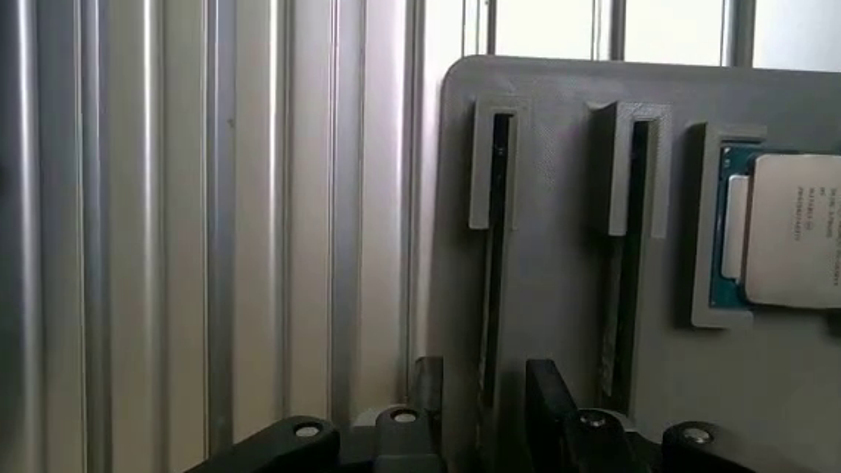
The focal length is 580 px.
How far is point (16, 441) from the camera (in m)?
0.187
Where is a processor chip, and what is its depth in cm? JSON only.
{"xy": [806, 230], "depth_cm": 15.7}
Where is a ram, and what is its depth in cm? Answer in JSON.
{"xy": [492, 283], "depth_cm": 16.7}
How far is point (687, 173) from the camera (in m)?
0.170
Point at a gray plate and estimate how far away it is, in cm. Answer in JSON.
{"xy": [557, 151], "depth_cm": 17.2}
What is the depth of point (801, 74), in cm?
17.0
